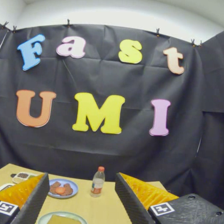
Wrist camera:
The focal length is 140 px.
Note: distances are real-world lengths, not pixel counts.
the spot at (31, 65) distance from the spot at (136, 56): 825 millimeters
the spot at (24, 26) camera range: 851 millimeters
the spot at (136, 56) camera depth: 1001 millimeters
